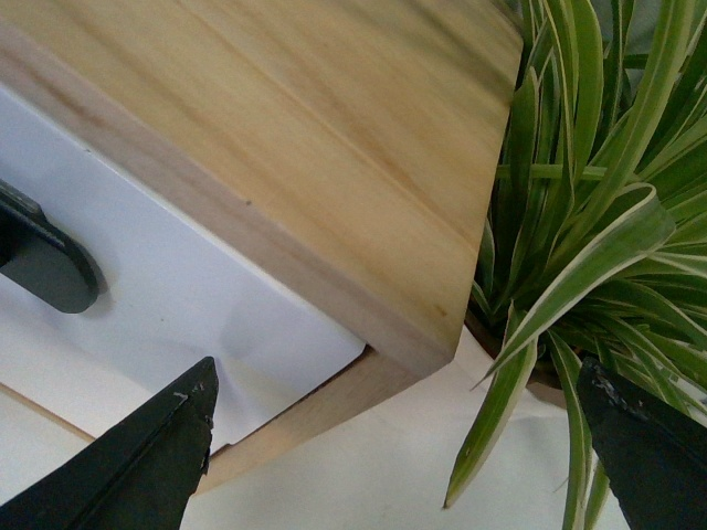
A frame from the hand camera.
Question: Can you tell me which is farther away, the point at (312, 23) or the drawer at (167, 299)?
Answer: From the camera's viewpoint, the farther of the point at (312, 23) and the drawer at (167, 299) is the point at (312, 23).

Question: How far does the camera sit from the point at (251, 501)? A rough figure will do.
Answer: The point at (251, 501) sits 25 centimetres from the camera.

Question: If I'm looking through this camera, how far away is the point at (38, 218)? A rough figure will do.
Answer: The camera is separated from the point at (38, 218) by 9 centimetres.

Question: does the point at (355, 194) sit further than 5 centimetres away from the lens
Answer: Yes.

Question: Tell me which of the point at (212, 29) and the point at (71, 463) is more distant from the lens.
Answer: Comparing how far the point at (212, 29) and the point at (71, 463) are from the camera, the farther is the point at (212, 29).

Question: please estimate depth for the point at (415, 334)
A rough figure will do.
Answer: Along the camera's viewing axis, the point at (415, 334) is 8 centimetres out.

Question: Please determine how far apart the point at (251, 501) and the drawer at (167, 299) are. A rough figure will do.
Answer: A straight line from the point at (251, 501) to the drawer at (167, 299) would be 19 centimetres long.

